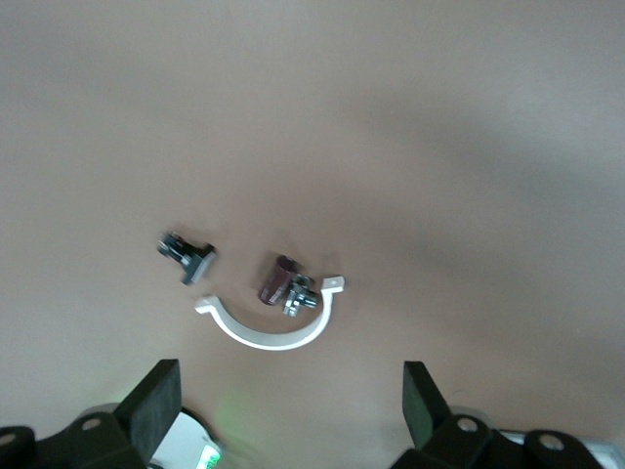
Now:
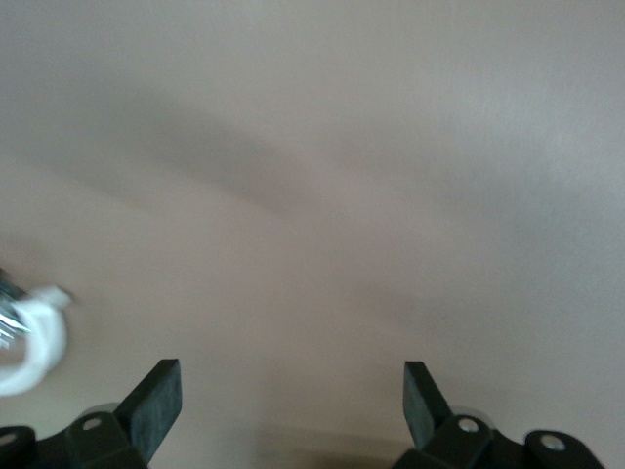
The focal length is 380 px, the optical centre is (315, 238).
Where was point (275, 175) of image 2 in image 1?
[516, 195]
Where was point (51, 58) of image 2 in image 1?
[383, 128]
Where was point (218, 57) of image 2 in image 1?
[495, 124]
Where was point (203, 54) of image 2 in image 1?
[486, 122]
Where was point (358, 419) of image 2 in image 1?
[533, 361]
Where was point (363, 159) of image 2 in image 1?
[578, 184]
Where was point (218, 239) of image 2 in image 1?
[464, 239]
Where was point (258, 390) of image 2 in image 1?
[465, 342]
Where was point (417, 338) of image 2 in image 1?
[590, 301]
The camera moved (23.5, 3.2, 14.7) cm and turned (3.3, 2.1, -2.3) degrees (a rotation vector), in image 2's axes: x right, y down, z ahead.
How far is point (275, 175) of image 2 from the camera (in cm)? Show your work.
In image 1: (516, 195)
Lens distortion: small
With the camera's turn undone = (516, 195) rotated by (-3.3, -2.1, 2.3) degrees = (499, 225)
Disparity in x = 499 - 275 = 224 px
Pixels from centre = 499 - 315 = 184 px
Depth = (focal length · move right - pixels from centre · move ahead) / disparity = (380 · 23.5 - 184 · 14.7) / 224 = (8930 - 2704.8) / 224 = 6225.2 / 224 = 27.8 cm
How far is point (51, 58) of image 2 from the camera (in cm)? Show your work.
In image 1: (383, 128)
Lens distortion: small
With the camera's turn undone = (383, 128) rotated by (-3.3, -2.1, 2.3) degrees = (372, 154)
Disparity in x = 372 - 51 = 321 px
Pixels from centre = 372 - 315 = 57 px
Depth = (focal length · move right - pixels from centre · move ahead) / disparity = (380 · 23.5 - 57 · 14.7) / 321 = (8930 - 837.9) / 321 = 8092.1 / 321 = 25.2 cm
